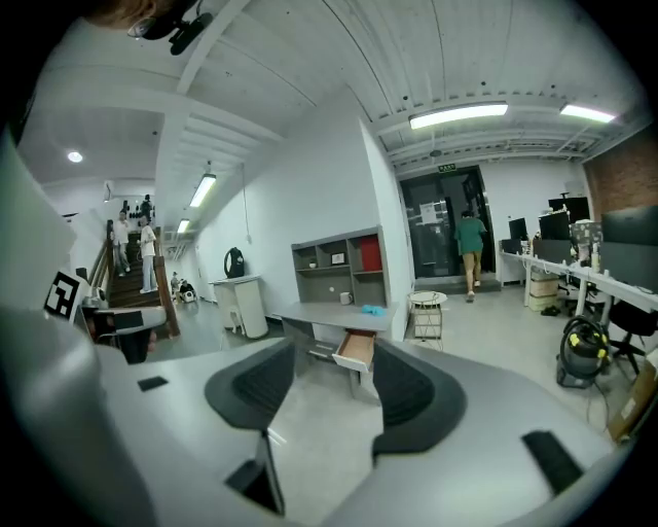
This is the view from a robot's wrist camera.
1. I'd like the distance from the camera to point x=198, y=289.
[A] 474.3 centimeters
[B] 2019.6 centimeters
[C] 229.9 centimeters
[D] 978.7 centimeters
A
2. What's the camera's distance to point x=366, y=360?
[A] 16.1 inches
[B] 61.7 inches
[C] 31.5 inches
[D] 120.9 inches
C
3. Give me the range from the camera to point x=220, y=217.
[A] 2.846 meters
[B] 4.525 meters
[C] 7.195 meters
A
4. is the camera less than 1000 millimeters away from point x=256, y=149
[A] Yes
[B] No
B
